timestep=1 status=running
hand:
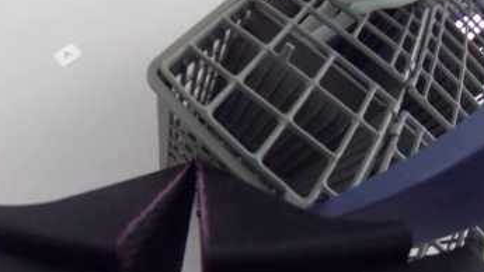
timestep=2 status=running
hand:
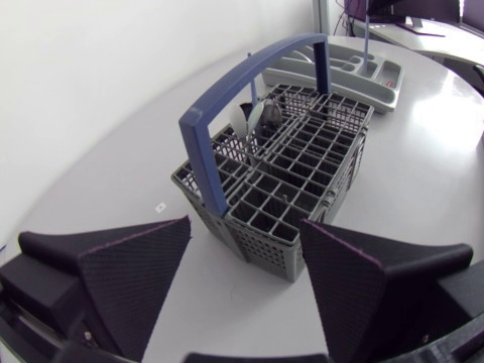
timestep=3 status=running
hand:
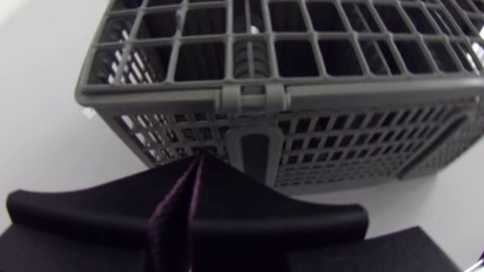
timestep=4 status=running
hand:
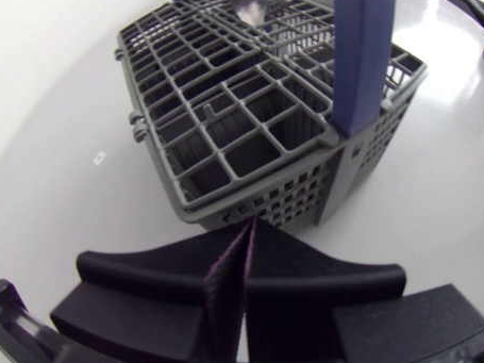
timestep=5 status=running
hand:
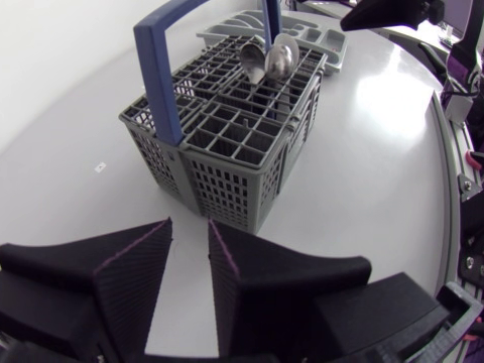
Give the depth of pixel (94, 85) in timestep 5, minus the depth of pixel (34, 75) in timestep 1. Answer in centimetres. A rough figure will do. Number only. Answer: 28
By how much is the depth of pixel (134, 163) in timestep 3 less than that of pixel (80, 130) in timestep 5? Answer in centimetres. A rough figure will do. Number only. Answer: 17
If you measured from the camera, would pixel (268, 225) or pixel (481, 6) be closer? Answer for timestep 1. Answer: pixel (268, 225)
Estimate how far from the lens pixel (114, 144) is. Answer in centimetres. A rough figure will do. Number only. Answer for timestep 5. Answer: 33
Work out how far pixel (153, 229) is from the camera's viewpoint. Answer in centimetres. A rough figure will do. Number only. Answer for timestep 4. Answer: 21
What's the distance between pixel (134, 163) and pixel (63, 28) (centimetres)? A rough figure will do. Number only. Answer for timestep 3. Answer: 25
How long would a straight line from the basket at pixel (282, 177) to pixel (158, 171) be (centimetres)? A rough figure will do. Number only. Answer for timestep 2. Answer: 29
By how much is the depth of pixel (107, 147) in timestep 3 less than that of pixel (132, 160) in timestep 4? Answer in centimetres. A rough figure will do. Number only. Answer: 6
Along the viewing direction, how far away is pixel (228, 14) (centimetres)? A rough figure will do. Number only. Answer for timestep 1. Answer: 13
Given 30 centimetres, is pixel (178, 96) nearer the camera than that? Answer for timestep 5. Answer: yes
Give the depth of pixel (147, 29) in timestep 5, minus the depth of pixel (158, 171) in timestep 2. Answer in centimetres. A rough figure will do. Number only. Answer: -33
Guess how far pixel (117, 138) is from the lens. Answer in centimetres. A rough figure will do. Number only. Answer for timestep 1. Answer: 20
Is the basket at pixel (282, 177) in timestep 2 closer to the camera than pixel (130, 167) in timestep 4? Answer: yes
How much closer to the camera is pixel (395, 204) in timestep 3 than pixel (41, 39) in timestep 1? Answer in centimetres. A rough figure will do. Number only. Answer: 4
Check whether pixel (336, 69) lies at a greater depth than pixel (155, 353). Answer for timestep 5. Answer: yes
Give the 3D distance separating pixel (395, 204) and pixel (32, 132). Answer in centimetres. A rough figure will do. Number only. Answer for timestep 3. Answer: 32
